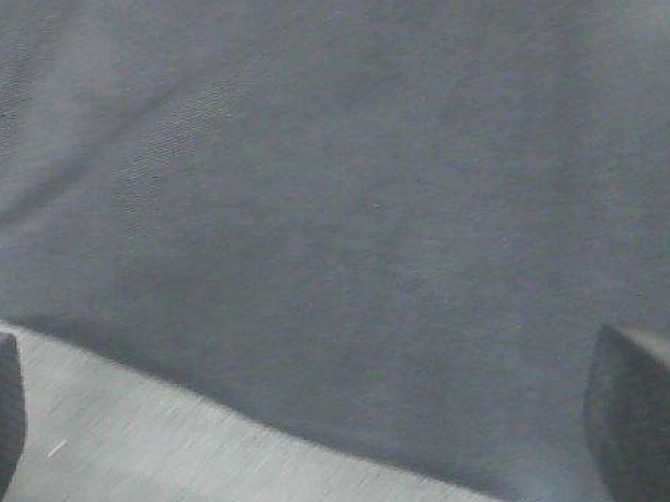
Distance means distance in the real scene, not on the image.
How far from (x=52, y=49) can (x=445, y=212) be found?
255 mm

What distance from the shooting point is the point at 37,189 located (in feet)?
1.313

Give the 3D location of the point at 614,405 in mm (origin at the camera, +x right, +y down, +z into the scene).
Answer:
(42, 23, 116)

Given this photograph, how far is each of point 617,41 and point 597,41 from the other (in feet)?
0.036

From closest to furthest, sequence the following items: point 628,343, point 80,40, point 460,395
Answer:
1. point 628,343
2. point 460,395
3. point 80,40

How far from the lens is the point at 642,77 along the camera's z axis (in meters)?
0.408

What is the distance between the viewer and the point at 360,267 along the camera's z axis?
378 mm

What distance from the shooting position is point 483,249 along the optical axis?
37.8 cm

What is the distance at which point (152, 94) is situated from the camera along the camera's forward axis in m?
0.420

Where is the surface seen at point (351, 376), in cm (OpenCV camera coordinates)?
(0.7, 5.9, 35.8)

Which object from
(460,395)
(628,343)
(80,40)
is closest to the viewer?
(628,343)

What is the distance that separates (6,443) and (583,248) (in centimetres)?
31.6

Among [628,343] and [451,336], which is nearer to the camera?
[628,343]

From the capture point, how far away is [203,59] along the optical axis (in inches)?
16.81

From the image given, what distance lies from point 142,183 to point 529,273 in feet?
0.686

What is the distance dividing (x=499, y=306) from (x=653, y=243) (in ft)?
0.271

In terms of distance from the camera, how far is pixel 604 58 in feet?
1.356

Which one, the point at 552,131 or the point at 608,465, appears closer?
the point at 608,465

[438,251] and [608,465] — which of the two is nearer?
[608,465]

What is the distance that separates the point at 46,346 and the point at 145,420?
0.064m

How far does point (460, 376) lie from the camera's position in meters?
0.356

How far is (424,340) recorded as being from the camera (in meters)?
0.363

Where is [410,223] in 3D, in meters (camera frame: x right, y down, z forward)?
(0.039, -0.015, 0.385)
